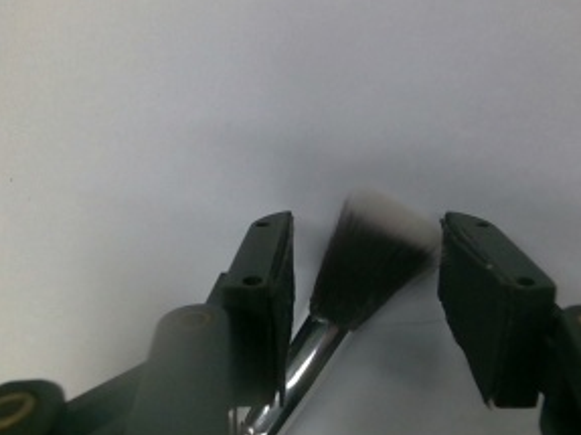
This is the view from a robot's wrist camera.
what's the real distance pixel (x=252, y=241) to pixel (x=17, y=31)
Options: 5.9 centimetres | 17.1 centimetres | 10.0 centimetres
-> 10.0 centimetres
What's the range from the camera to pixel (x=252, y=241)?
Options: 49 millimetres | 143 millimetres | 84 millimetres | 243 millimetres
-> 84 millimetres
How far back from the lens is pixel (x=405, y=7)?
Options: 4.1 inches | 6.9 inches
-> 4.1 inches
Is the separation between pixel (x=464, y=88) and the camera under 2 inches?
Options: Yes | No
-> No
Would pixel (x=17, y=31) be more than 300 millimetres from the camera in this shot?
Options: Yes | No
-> No
